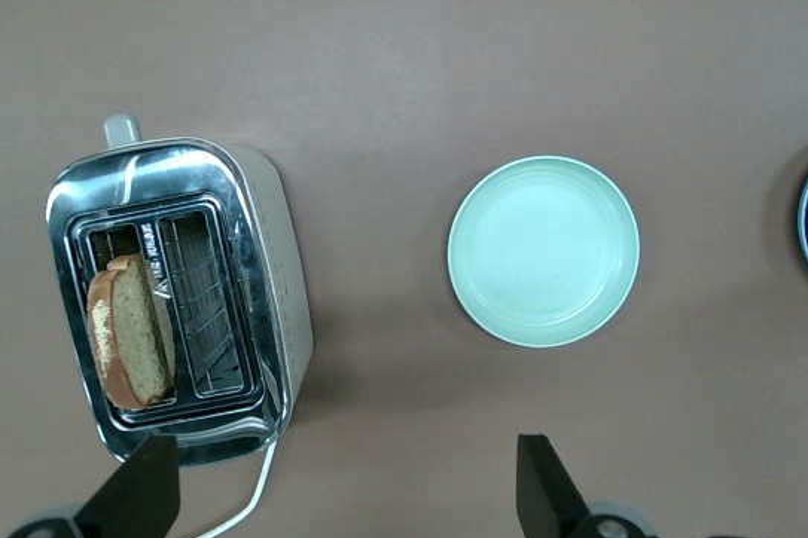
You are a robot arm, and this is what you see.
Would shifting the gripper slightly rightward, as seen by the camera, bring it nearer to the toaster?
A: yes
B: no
B: no
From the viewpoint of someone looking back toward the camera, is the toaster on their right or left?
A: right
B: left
A: right
